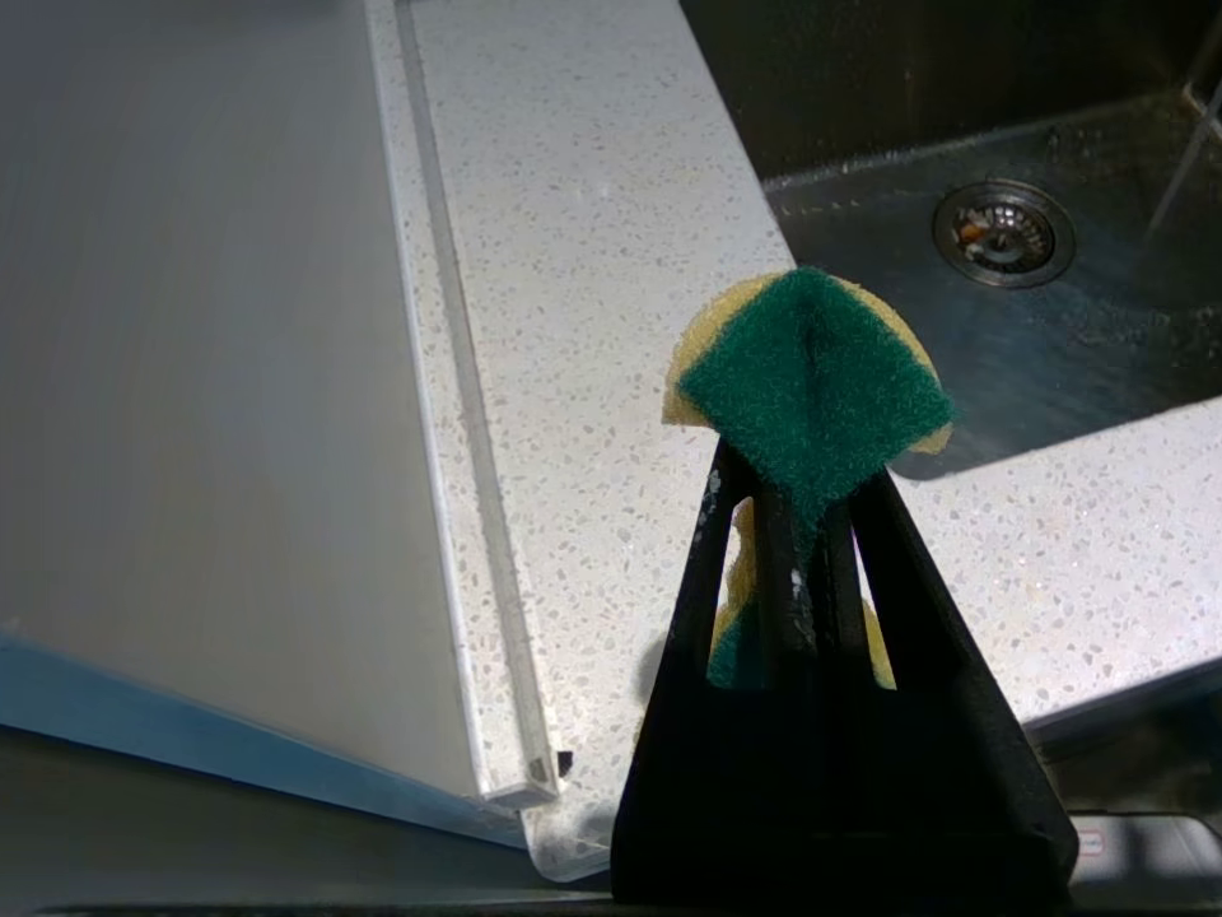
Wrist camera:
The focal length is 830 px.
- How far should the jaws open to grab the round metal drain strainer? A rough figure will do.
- Around 12cm.
